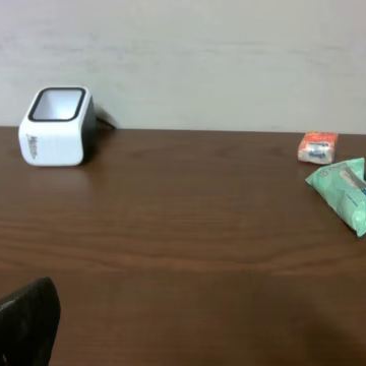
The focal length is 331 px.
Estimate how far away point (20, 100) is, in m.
0.590
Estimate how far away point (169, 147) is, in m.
0.555
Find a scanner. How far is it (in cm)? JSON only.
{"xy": [56, 126], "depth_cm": 46.2}
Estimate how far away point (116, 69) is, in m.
0.561
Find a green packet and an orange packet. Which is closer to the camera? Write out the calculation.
Green packet: at (356, 193), depth ≈ 37.9 cm
Orange packet: at (318, 148), depth ≈ 50.1 cm
Comparison: 37.9 < 50.1
Answer: green packet
